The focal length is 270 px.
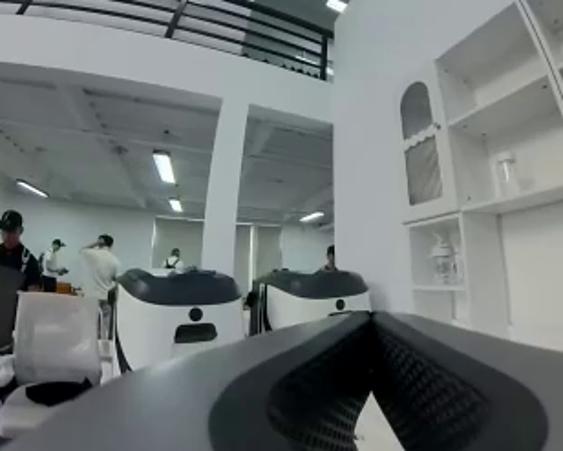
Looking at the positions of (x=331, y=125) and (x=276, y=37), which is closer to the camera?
(x=331, y=125)

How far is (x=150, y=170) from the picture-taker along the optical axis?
4.200 meters

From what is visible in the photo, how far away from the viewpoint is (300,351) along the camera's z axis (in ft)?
0.244

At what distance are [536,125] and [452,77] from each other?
39.0 centimetres

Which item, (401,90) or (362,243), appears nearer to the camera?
(401,90)

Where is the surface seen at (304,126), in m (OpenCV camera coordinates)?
(0.177, -0.876, 2.369)

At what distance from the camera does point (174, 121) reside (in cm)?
281.7

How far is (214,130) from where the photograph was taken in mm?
2951

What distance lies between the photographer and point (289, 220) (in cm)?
578.5

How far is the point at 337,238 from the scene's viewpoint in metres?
2.077

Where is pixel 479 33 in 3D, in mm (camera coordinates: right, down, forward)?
(652, -670, 643)

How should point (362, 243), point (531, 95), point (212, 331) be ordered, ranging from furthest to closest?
1. point (362, 243)
2. point (212, 331)
3. point (531, 95)

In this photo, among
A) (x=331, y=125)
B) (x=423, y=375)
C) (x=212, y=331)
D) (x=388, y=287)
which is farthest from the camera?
(x=331, y=125)

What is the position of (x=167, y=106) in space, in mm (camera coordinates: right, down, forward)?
(-1138, -1084, 2534)

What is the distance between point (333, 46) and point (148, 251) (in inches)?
198.89

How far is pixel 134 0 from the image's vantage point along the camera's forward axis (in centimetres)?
201.8

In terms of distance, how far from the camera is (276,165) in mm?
3803

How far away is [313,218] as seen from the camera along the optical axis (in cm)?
565.7

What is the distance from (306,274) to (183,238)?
4.855m

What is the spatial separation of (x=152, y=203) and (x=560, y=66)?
20.263 ft

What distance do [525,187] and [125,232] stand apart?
6.243 meters

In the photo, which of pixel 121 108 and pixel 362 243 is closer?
pixel 362 243

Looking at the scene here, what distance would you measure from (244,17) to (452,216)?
271.1cm
